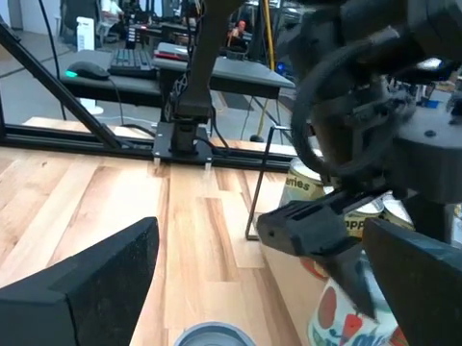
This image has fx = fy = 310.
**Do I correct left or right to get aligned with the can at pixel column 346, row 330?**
right

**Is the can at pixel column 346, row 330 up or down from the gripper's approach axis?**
down

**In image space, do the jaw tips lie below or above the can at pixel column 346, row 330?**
above

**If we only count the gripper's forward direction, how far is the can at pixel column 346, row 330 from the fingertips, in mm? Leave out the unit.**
99

